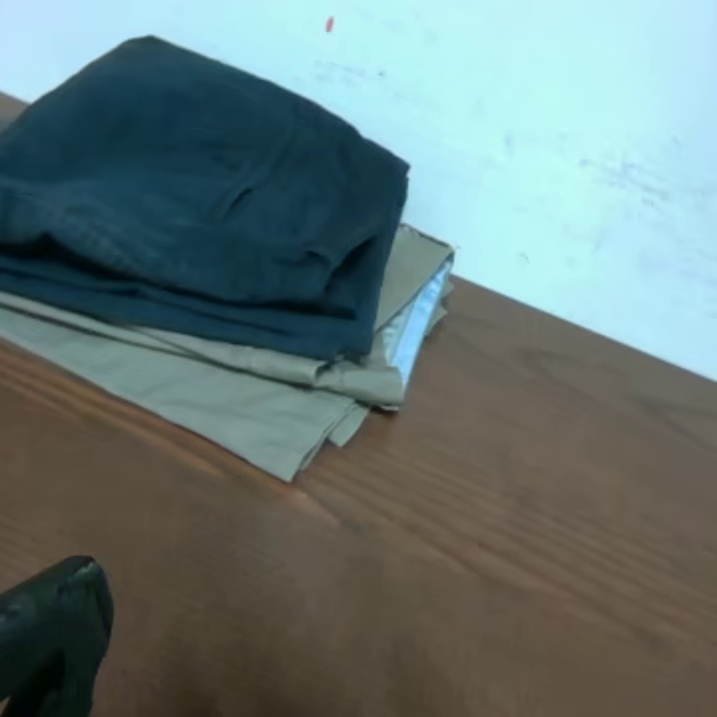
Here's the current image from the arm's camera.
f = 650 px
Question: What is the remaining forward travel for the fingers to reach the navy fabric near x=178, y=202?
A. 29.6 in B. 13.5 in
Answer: B

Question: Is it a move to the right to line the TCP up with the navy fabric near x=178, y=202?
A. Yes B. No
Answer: B

